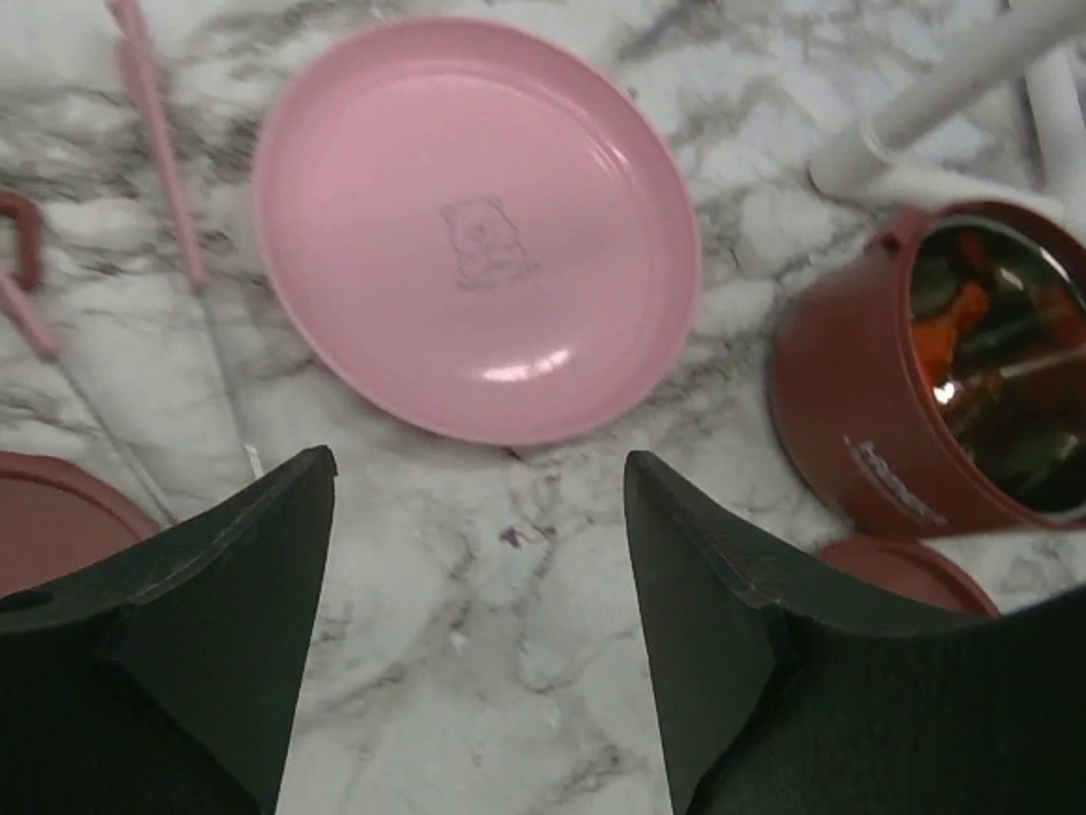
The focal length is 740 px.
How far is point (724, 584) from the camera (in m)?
0.082
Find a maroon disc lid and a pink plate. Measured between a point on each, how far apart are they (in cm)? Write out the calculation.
Maroon disc lid: pixel (909, 571), depth ≈ 36.3 cm
Pink plate: pixel (477, 221), depth ≈ 33.6 cm
Gap in the image plane ≈ 27.3 cm
Depth gap = 36.3 − 33.6 = 2.7 cm
Distance = √(gap in the image plane² + depth gap²) = √(27.3² + 2.7²) = 27.4 cm
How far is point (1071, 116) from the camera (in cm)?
48.0
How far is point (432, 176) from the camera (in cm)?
33.4
